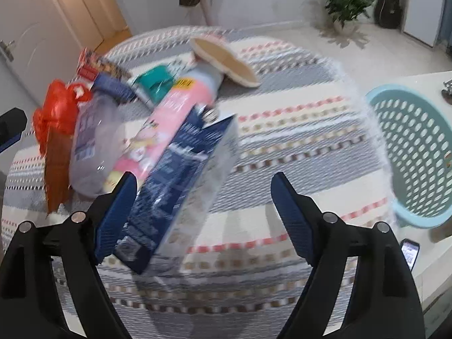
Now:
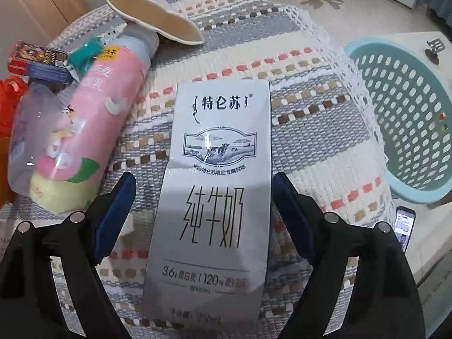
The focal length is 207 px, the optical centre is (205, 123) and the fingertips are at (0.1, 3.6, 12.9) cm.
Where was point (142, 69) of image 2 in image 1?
[210, 101]
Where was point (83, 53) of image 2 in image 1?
[154, 77]
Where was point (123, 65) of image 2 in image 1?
[197, 95]
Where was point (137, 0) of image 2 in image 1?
[214, 45]
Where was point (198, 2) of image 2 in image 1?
[251, 45]
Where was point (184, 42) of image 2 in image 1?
[245, 84]
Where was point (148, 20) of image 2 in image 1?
[220, 62]
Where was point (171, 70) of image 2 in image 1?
[232, 105]
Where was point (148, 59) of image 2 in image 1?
[214, 93]
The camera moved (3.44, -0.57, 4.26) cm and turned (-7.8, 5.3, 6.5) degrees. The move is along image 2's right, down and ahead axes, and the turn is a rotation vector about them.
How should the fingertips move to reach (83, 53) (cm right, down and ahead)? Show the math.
Same point in image 1: (154, 77)
Lens distortion: too large to triangulate
Depth by eye ≈ 18.0 cm
Right of the camera ≈ -12.8 cm
Down from the camera ≈ -7.3 cm
Offset = (right, down, depth) − fingertips = (-12.8, -7.3, 18.0) − (0.1, 3.6, 12.9) = (-12.9, -10.9, 5.1) cm
Between the fingers? no
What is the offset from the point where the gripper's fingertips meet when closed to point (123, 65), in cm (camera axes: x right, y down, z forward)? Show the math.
Same point in image 1: (197, 95)
Lens distortion: too large to triangulate
Depth by eye ≈ 14.2 cm
Right of the camera ≈ -6.2 cm
Down from the camera ≈ -4.4 cm
Offset = (right, down, depth) − fingertips = (-6.2, -4.4, 14.2) − (0.1, 3.6, 12.9) = (-6.3, -8.0, 1.3) cm
Between the fingers? no
